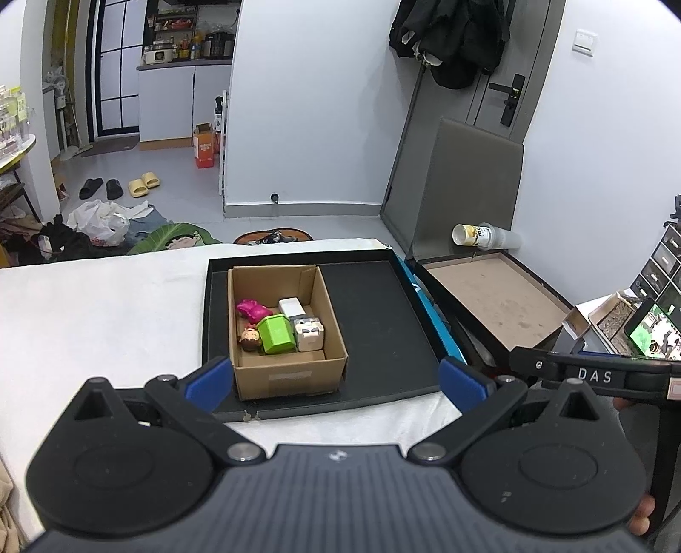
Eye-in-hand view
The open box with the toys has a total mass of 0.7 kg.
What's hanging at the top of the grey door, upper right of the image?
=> Dark clothing, maybe a jacket.
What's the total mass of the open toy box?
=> The open toy box has a total mass of 0.7 kg.
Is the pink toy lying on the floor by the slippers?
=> No, it's in the cardboard box.
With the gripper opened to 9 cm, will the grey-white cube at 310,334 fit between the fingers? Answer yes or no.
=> Yes.
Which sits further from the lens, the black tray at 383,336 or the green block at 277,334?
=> The black tray.
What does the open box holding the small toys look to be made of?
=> It looks like brown cardboard.
